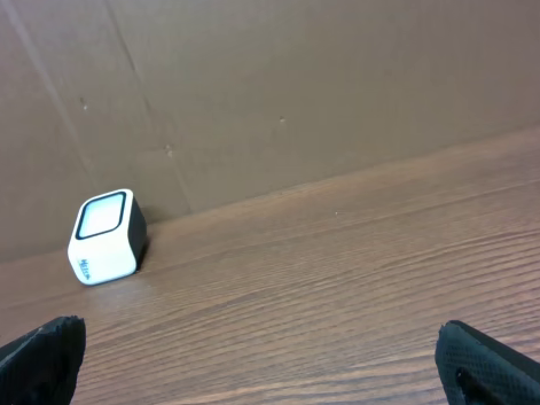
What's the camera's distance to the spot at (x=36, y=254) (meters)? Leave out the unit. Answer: 0.688
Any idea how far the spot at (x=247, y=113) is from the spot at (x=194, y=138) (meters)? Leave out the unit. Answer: 0.096
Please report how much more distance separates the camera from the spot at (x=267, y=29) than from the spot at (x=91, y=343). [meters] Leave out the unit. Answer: 0.134
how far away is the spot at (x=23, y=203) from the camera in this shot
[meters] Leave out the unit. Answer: 0.656
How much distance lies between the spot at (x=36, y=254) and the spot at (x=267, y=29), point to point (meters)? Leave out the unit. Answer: 0.581
